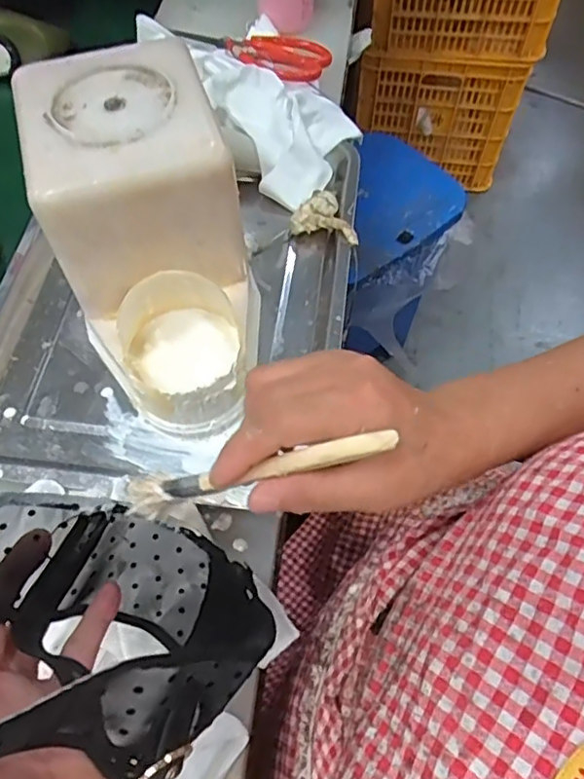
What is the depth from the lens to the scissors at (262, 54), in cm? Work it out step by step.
Edges: (171, 31), (332, 59)
True size parallel to the image plane ~ 18.4 cm
Size in pixels = sqrt((332 - 171)**2 + (59 - 31)**2) = 163 px
Focal length ~ 590 px
Depth = focal length * true size / size in pixels = 590 * 18.4 / 163 = 66.6 cm
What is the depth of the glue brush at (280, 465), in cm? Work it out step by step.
Edges: (127, 501), (394, 448)
True size parallel to the image plane ~ 13.1 cm
Size in pixels = sqrt((394 - 127)**2 + (501 - 448)**2) = 272 px
Depth = focal length * true size / size in pixels = 590 * 13.1 / 272 = 28.4 cm
